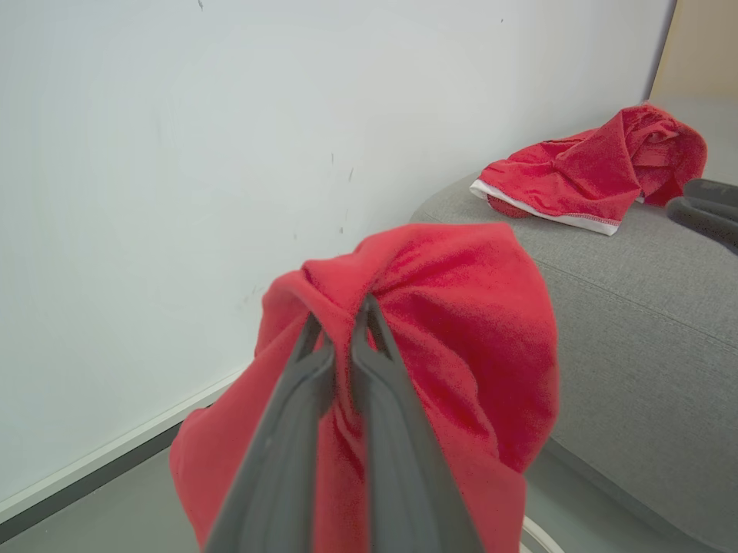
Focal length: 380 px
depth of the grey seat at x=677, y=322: 362 millimeters
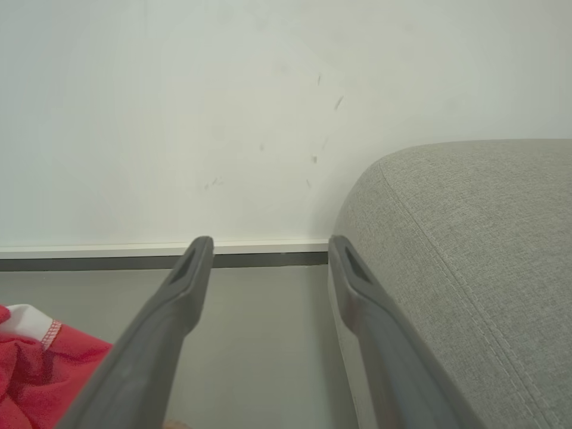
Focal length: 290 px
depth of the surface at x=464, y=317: 177 millimeters
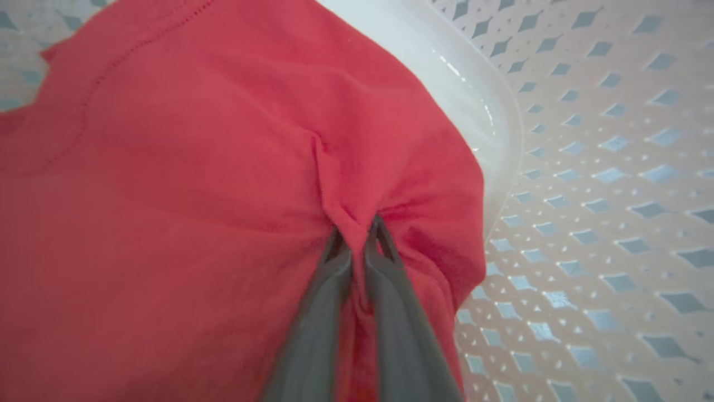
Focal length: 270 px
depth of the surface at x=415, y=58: 144 millimeters
